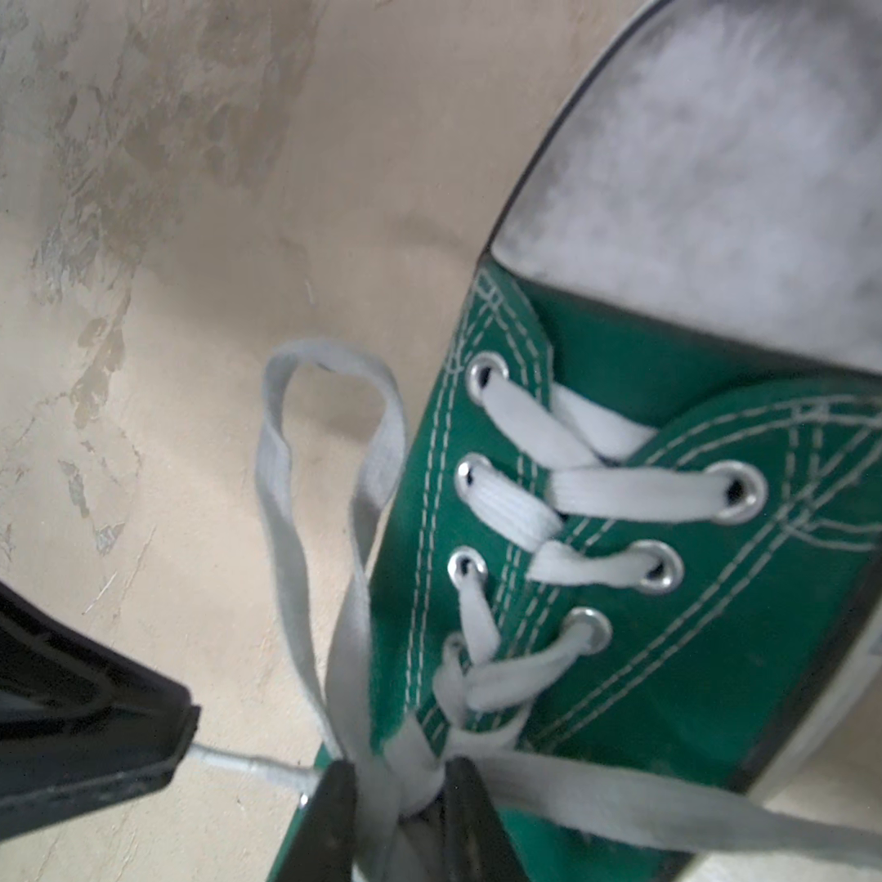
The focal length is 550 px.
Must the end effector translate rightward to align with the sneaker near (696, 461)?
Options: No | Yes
Yes
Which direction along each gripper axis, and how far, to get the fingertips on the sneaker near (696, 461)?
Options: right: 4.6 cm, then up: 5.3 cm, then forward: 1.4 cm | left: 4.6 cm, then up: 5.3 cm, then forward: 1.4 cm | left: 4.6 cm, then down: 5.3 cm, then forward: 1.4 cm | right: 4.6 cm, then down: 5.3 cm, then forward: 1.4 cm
right: 4.6 cm, then up: 5.3 cm, then forward: 1.4 cm
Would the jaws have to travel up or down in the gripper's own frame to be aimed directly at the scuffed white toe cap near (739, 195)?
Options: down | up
up
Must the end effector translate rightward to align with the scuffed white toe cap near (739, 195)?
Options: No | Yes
Yes
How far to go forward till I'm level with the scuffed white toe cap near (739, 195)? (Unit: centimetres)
2.5 cm
